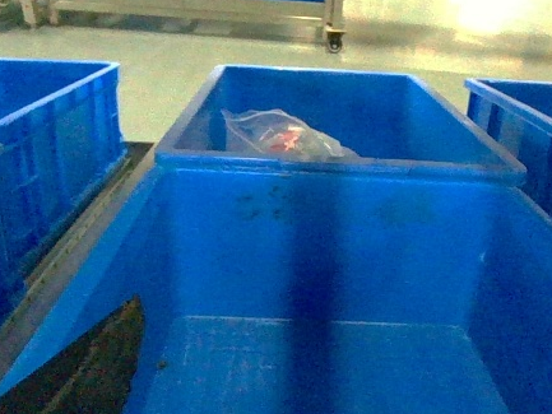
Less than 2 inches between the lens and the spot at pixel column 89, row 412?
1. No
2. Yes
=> 1.
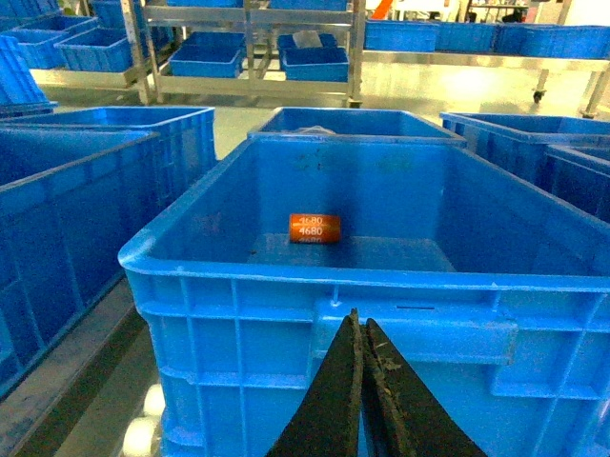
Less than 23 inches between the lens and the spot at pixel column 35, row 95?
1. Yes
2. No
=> 2.
